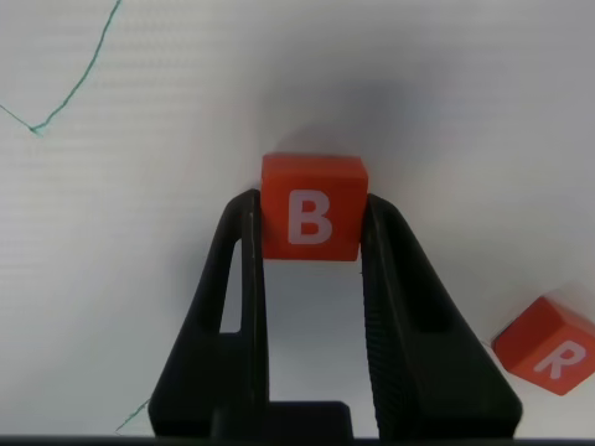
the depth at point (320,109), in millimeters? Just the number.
121
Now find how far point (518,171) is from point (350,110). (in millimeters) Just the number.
60
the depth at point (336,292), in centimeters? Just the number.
15.4
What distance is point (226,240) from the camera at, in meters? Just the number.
0.106
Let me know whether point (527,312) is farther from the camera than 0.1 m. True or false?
True
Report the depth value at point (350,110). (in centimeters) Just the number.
12.2
